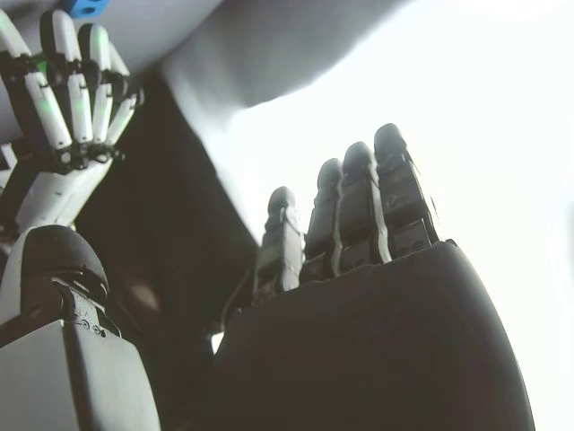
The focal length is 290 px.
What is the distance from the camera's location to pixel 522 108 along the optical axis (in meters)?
0.27

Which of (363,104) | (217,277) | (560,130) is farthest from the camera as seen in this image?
(217,277)

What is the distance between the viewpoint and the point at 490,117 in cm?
28.7

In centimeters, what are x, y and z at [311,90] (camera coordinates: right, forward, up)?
(0.6, 39.7, 18.7)

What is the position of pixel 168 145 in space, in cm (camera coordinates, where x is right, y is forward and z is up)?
(-30.3, 64.5, 18.2)

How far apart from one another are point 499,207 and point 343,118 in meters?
0.22

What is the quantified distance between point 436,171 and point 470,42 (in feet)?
0.43

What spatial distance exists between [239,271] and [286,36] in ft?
1.66

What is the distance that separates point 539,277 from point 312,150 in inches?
13.07

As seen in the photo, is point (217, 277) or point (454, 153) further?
point (217, 277)

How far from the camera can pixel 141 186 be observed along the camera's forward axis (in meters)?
0.72

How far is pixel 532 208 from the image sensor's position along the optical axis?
300 mm

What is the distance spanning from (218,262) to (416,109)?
566 millimetres

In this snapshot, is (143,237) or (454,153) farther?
(143,237)

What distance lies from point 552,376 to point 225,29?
61.5 centimetres

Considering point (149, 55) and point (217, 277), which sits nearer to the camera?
point (149, 55)

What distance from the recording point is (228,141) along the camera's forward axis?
53.7 centimetres

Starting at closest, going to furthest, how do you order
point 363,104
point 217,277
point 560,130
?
1. point 560,130
2. point 363,104
3. point 217,277

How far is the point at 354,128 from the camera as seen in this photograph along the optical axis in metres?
0.39

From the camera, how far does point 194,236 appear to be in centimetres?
72.5

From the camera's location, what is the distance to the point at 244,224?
0.66 m

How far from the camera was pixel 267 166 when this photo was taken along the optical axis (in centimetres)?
52.9

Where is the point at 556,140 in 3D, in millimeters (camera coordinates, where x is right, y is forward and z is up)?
(222, 259, 79)
